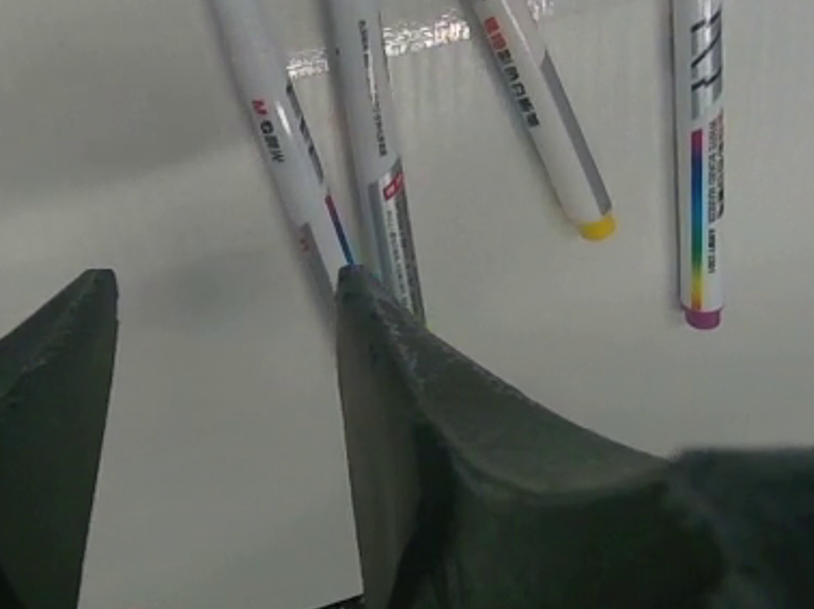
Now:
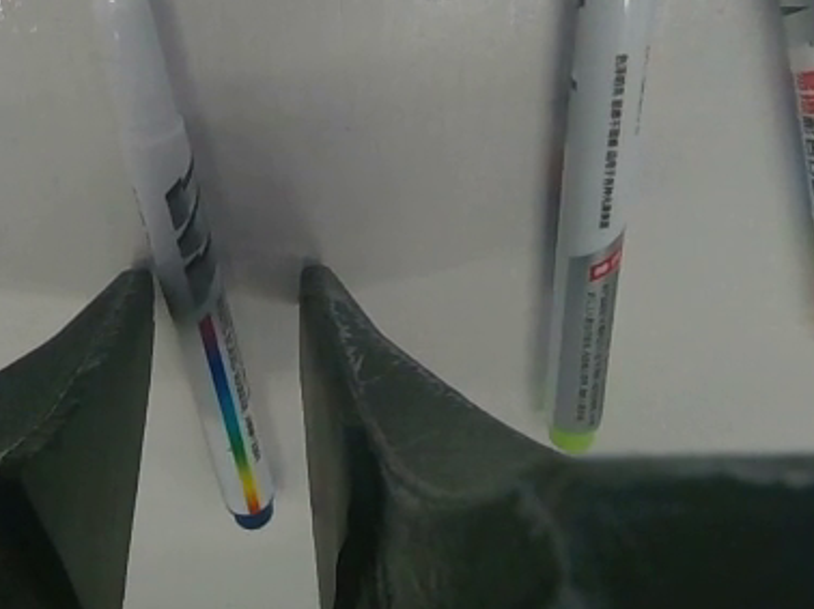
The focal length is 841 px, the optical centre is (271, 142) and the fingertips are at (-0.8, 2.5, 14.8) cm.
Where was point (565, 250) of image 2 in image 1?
[363, 180]
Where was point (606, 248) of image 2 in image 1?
[389, 171]
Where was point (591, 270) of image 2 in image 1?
[383, 191]
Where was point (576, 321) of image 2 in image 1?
[384, 238]
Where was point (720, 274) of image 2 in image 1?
[480, 187]
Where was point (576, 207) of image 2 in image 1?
[361, 143]
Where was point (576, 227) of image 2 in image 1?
[365, 159]
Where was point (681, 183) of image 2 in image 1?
[433, 119]
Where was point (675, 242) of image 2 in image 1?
[441, 166]
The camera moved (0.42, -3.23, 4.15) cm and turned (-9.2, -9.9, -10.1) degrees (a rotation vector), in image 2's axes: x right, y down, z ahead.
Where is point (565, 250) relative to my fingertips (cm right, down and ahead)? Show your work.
Same point in image 1: (363, 180)
Lens distortion: small
With the camera's turn undone = (363, 180) rotated by (9.2, 9.9, 10.1) degrees = (518, 73)
Parallax in y = 73 − 250 = -177 px
Pixels from centre = 73 − 142 = -69 px
Depth = (focal length × move down − pixels from centre × move ahead) ÷ parallax = (841 × (-3.23) − (-69) × 4.15) ÷ (-177) = (-2716.43 − (-286.35)) ÷ (-177) = -2430.08 ÷ (-177) = 13.7 cm
Right of the camera = (x − centre x) × depth ÷ focal length = (565 − 271) × 13.7 ÷ 841 = 4.8 cm
Down from the camera = (y − centre y) × depth ÷ focal length = (250 − 142) × 13.7 ÷ 841 = 1.8 cm
Offset = (right, down, depth) − fingertips = (4.8, 1.8, 13.7) − (-0.8, 2.5, 14.8) = (5.6, -0.7, -1.1) cm
Between the fingers? no
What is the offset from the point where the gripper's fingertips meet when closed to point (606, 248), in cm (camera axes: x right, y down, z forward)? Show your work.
Same point in image 1: (389, 171)
Lens distortion: small
With the camera's turn undone = (389, 171) rotated by (9.2, 9.9, 10.1) degrees = (548, 69)
Parallax in y = 69 − 248 = -179 px
Pixels from centre = 69 − 142 = -73 px
Depth = (focal length × move down − pixels from centre × move ahead) ÷ parallax = (841 × (-3.23) − (-73) × 4.15) ÷ (-179) = (-2716.43 − (-302.95)) ÷ (-179) = -2413.48 ÷ (-179) = 13.5 cm
Right of the camera = (x − centre x) × depth ÷ focal length = (606 − 271) × 13.5 ÷ 841 = 5.4 cm
Down from the camera = (y − centre y) × depth ÷ focal length = (248 − 142) × 13.5 ÷ 841 = 1.7 cm
Offset = (right, down, depth) − fingertips = (5.4, 1.7, 13.5) − (-0.8, 2.5, 14.8) = (6.2, -0.8, -1.3) cm
Between the fingers? no
